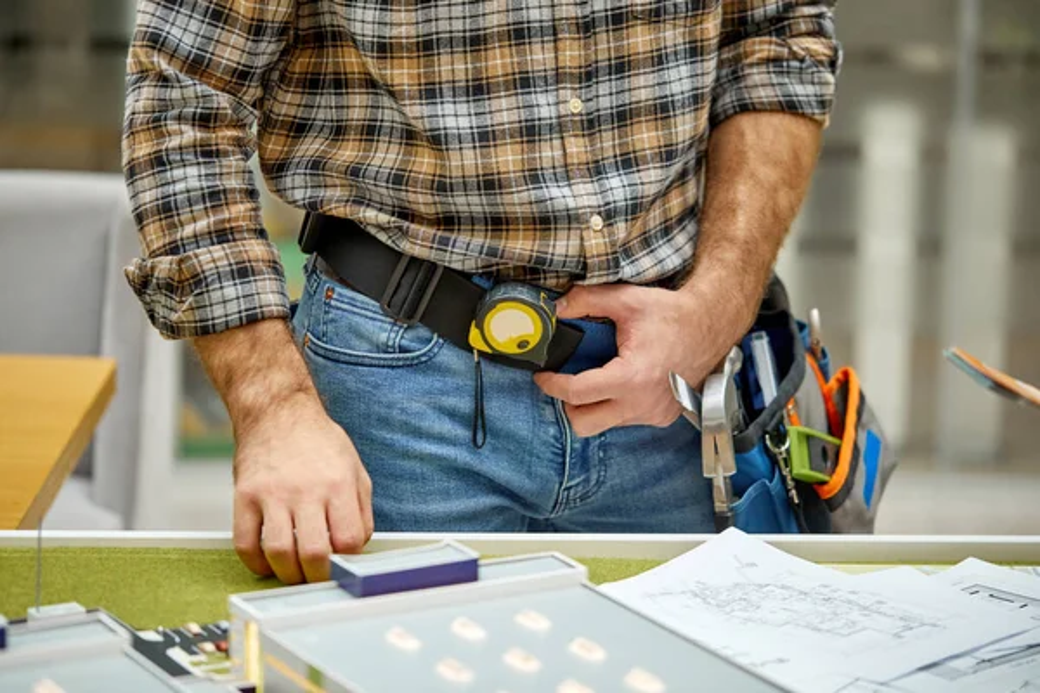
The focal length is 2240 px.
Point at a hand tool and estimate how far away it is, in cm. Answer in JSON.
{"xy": [721, 435], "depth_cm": 203.2}
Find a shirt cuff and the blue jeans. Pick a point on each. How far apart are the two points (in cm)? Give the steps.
Shirt cuff: pixel (212, 288), depth ≈ 200.0 cm
Blue jeans: pixel (519, 447), depth ≈ 210.9 cm
Difference across the image ≈ 31.1 cm
Depth difference = 210.9 - 200.0 = 10.9 cm
Straight-line distance = √(difference across the image² + depth difference²) = √(31.1² + 10.9²) = 33.0 cm
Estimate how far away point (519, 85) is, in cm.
209.1
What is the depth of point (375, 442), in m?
2.128
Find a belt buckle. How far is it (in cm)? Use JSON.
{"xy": [409, 298], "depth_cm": 209.2}
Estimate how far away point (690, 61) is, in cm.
214.8
